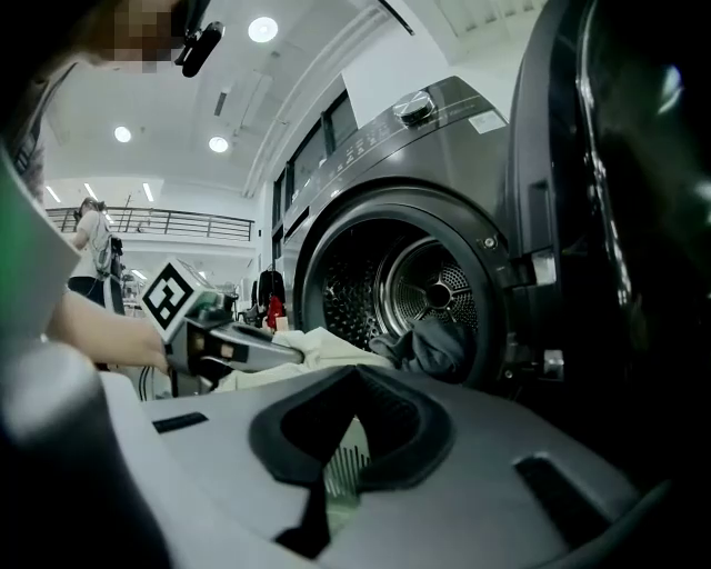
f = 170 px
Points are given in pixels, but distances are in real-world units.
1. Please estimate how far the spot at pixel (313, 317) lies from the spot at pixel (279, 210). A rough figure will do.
About 4.71 metres.
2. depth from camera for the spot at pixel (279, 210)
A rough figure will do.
About 4.16 metres.
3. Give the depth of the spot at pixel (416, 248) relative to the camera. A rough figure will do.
About 0.67 metres.
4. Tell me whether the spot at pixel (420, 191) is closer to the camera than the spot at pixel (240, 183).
Yes.
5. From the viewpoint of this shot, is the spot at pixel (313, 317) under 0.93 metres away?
Yes.
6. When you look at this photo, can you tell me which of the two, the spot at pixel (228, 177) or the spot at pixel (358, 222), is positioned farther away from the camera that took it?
The spot at pixel (228, 177).
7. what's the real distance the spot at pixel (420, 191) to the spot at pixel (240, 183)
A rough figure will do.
About 6.48 metres.
